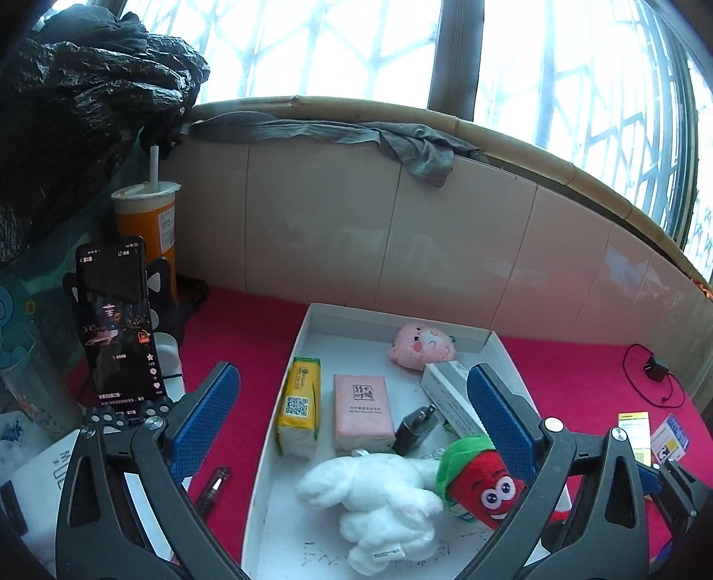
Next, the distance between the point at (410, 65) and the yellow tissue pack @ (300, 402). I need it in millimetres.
601 millimetres
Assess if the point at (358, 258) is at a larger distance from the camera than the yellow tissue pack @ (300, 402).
yes
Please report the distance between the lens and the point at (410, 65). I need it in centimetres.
40.5 centimetres
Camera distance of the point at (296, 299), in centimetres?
40.4 centimetres
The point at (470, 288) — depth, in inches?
15.0 inches
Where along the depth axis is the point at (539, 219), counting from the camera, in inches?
12.7 inches
